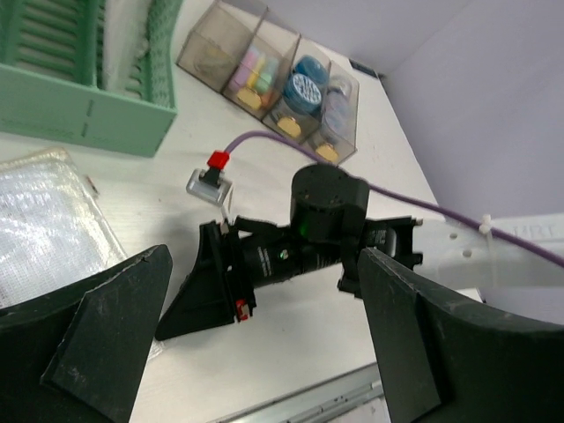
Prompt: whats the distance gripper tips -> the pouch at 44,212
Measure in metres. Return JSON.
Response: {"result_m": 0.287}

